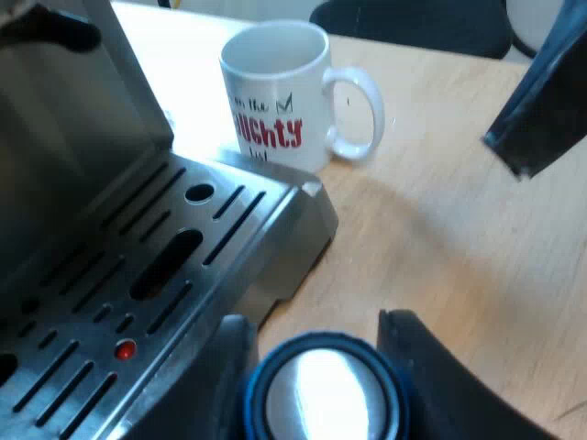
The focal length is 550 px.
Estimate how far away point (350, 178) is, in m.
0.436
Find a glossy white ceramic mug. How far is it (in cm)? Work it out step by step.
Location: (275, 92)
Edges: (285, 20), (321, 167)
Size in pixels = √((321 - 285)² + (167 - 20)²) = 151 px
Physical size ≈ 11.5 cm
Depth = focal length · physical size / size in pixels = 550 · 11.5 / 151 = 41.9 cm
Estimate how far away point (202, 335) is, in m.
0.284
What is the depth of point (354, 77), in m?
0.387
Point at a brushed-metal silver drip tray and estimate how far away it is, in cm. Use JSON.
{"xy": [293, 216], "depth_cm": 33.8}
